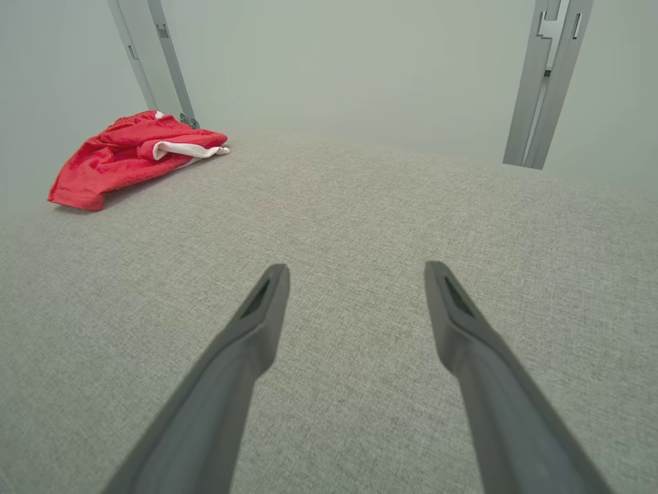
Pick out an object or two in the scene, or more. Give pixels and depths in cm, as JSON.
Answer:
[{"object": "garment", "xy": [124, 157], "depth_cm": 44.2}]

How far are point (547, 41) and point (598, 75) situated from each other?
98 millimetres

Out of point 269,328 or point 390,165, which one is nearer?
point 269,328

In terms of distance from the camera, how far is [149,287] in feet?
0.874

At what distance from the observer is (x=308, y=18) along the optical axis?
736mm

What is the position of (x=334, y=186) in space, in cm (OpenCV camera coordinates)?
(0.6, -6.2, 35.2)

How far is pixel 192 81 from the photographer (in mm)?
1060

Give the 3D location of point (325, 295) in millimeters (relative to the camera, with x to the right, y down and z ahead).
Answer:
(-2, 33, 233)

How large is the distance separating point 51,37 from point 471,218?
42.41 inches

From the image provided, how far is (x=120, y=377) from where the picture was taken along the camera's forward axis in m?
0.214

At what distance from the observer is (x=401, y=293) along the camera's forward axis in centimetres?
22.5

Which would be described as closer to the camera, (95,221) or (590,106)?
(95,221)

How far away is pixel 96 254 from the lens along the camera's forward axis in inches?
12.22

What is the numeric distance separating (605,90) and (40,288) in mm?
781

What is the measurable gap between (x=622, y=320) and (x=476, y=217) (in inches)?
4.98

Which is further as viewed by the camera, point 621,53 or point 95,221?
point 621,53

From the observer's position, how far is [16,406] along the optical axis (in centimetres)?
21.5

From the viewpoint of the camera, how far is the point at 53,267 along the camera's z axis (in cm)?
30.8
